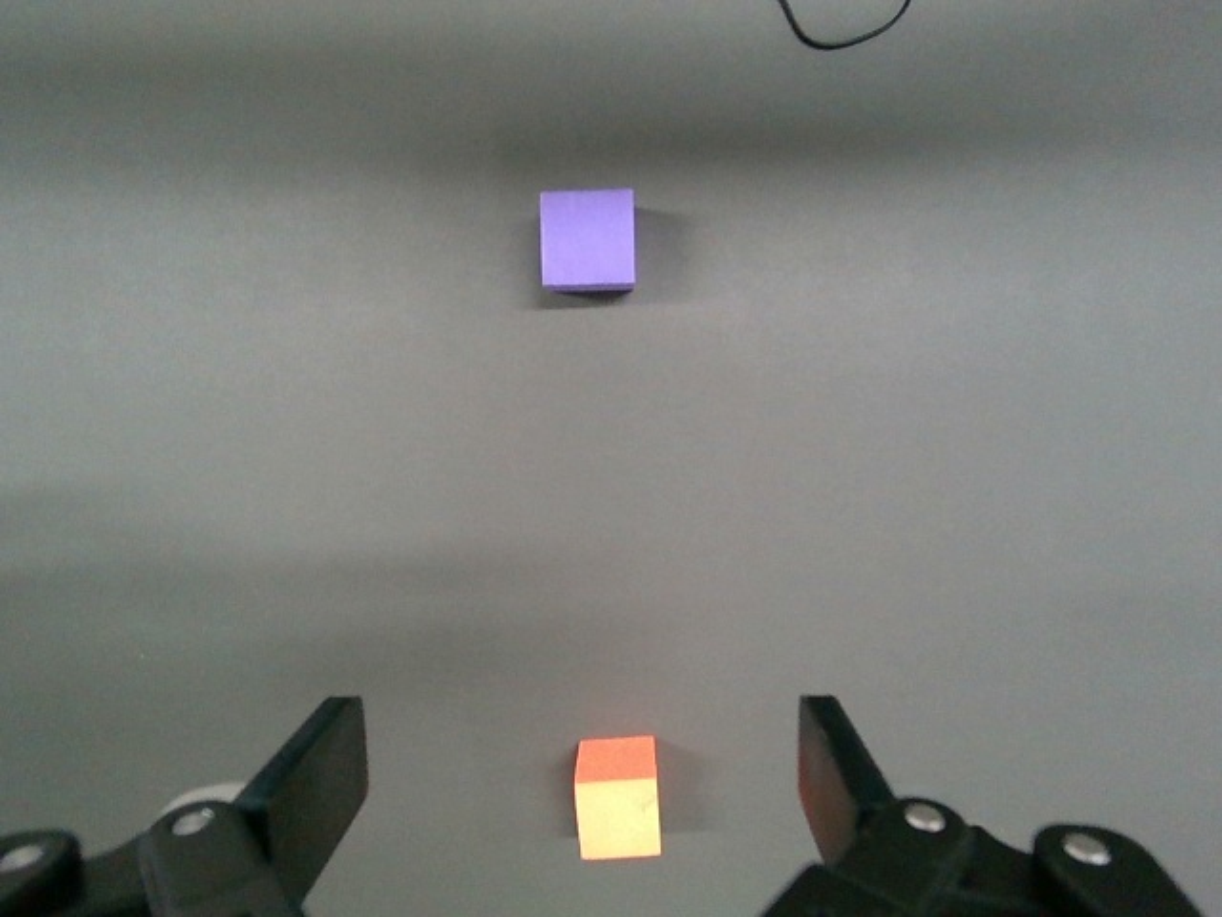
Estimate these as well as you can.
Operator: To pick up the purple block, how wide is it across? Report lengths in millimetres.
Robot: ~61 mm
